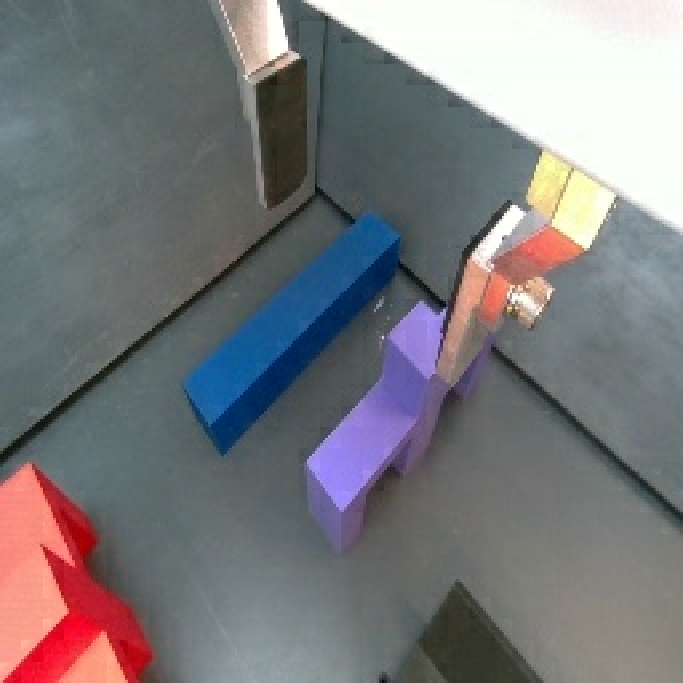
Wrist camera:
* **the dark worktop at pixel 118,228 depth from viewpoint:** 34 cm
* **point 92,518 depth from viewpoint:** 29 cm
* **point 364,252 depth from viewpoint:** 36 cm
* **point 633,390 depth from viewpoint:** 29 cm
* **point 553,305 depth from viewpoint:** 32 cm
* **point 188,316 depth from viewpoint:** 37 cm
